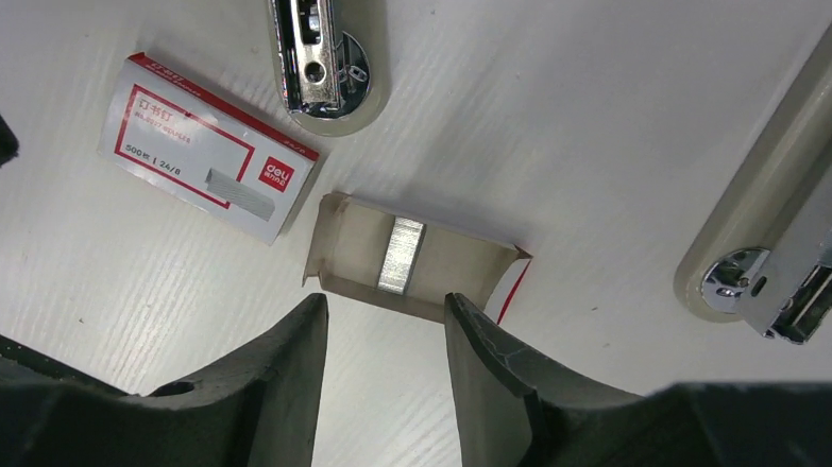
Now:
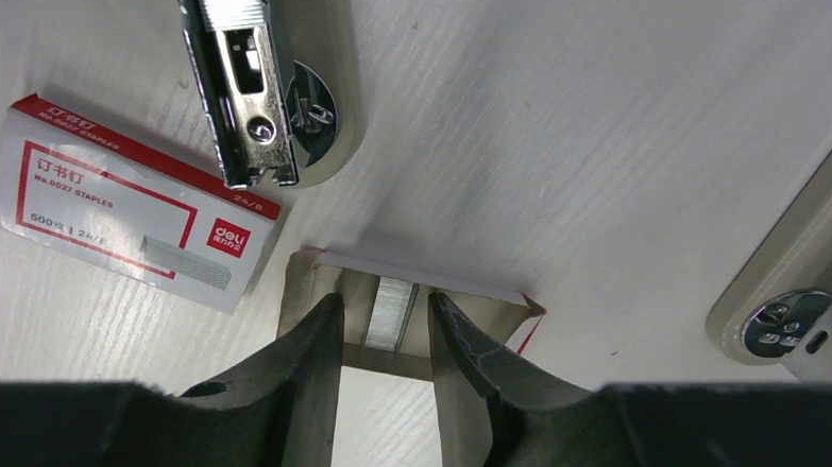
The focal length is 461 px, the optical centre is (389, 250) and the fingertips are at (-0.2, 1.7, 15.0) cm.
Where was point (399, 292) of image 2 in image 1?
[409, 237]
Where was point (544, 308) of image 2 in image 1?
[532, 255]
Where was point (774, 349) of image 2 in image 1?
[729, 302]
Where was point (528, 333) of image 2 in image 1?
[517, 278]
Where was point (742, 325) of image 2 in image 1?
[701, 280]
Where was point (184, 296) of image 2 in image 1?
[234, 226]
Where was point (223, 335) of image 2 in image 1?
[261, 269]
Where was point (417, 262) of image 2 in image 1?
[427, 209]
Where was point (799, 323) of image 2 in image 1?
[748, 276]
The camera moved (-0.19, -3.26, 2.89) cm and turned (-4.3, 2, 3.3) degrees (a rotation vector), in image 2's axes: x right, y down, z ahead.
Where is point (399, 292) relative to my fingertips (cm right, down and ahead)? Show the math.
Same point in image 1: (409, 237)
Lens distortion: small
Corrected for the turn = (409, 237) rotated by (4.3, -2, -3.3) degrees = (391, 202)
Parallax in y = 202 - 292 = -90 px
Pixels from centre = 202 - 250 = -48 px
Depth = (focal length * move down - pixels from centre * move ahead) / parallax = (461 * (-3.26) - (-48) * 2.89) / (-90) = (-1502.86 - (-138.72)) / (-90) = -1364.14 / (-90) = 15.2 cm
Right of the camera = (x - centre x) * depth / focal length = (399 - 389) * 15.2 / 461 = 0.3 cm
Down from the camera = (y - centre y) * depth / focal length = (292 - 250) * 15.2 / 461 = 1.4 cm
From the fingertips = (right, down, depth) - fingertips = (0.3, 1.4, 15.2) - (-0.2, 1.7, 15.0) = (0.5, -0.3, 0.2) cm
Would the fingertips close on that exact spot? yes
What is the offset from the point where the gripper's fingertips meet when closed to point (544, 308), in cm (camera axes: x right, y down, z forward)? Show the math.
Same point in image 1: (532, 255)
Lens distortion: small
Corrected for the turn = (532, 255) rotated by (4.3, -2, -3.3) degrees = (514, 213)
Parallax in y = 213 - 308 = -95 px
Pixels from centre = 213 - 250 = -37 px
Depth = (focal length * move down - pixels from centre * move ahead) / parallax = (461 * (-3.26) - (-37) * 2.89) / (-95) = (-1502.86 - (-106.93)) / (-95) = -1395.93 / (-95) = 14.7 cm
Right of the camera = (x - centre x) * depth / focal length = (544 - 389) * 14.7 / 461 = 4.9 cm
Down from the camera = (y - centre y) * depth / focal length = (308 - 250) * 14.7 / 461 = 1.8 cm
From the fingertips = (right, down, depth) - fingertips = (4.9, 1.8, 14.7) - (-0.2, 1.7, 15.0) = (5.1, 0.1, -0.3) cm
Would the fingertips close on that exact spot? no
